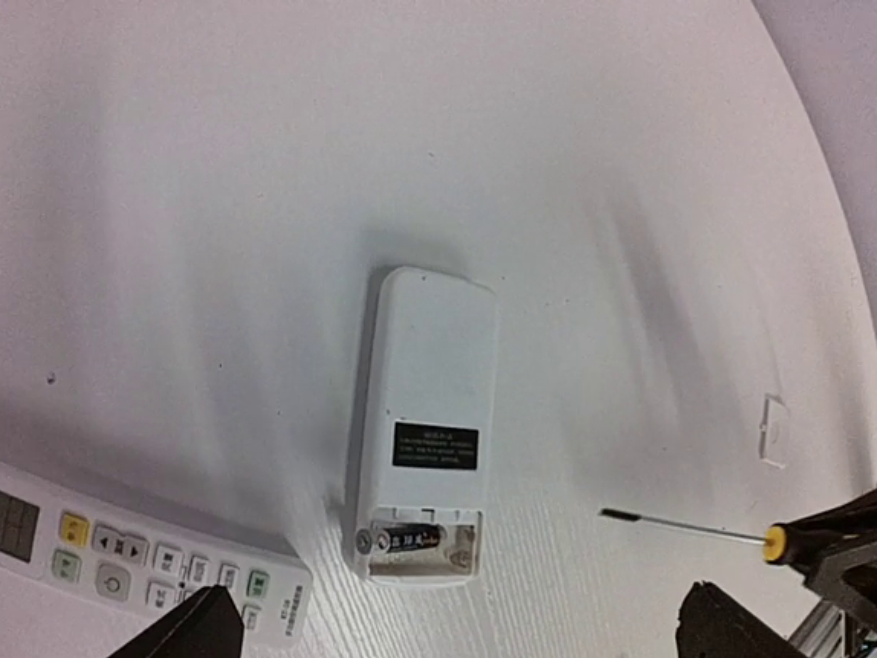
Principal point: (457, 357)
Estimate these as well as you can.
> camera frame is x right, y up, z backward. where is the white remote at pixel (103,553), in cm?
(-12.2, -6.7, -14.1)
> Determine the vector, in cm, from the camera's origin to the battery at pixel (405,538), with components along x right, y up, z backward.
(-2.1, -7.1, -19.5)
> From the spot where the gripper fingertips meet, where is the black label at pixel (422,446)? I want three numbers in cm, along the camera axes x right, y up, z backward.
(-1.4, 1.7, -11.2)
